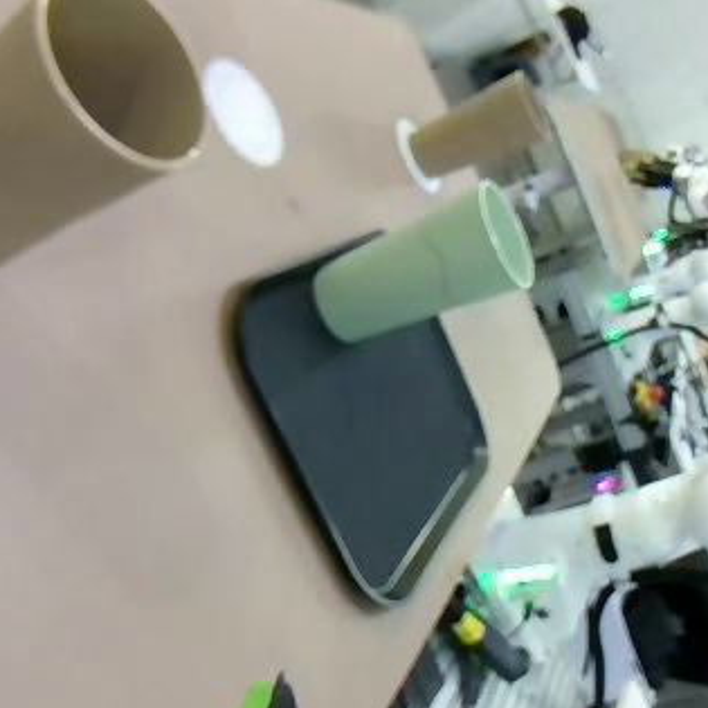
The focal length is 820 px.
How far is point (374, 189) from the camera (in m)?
0.820
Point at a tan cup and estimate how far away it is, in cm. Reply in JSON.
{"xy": [21, 138], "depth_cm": 23.0}
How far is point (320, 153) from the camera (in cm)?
72.9
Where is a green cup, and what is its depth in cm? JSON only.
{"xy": [423, 261], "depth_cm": 59.0}
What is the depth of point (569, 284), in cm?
248.2
